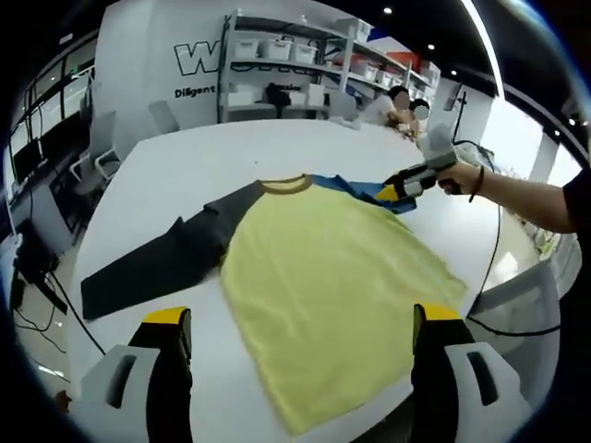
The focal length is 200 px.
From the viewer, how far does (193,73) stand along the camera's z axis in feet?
5.345

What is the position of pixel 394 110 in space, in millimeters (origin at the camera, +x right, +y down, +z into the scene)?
(1001, -1172, 1655)

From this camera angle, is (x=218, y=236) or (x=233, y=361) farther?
(x=218, y=236)

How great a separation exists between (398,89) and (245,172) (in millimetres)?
2106

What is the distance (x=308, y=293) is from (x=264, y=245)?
0.334 ft

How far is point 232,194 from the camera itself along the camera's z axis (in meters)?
0.385

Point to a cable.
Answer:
[494,249]

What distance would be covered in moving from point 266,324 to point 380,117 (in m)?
2.116

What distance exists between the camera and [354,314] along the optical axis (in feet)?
0.727

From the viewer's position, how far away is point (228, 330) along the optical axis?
0.614 feet

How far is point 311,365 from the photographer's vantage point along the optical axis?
0.168 meters

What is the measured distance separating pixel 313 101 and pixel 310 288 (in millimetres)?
2560

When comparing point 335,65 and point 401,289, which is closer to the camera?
point 401,289

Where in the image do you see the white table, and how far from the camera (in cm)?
(185, 175), 43.9 cm

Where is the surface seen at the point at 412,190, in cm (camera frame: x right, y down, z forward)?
(21.1, -5.8, 32.3)

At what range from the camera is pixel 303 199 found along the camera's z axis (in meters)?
0.400

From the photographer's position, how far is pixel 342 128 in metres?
1.055

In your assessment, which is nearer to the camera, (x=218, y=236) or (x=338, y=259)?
(x=218, y=236)

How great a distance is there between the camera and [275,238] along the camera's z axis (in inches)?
12.14
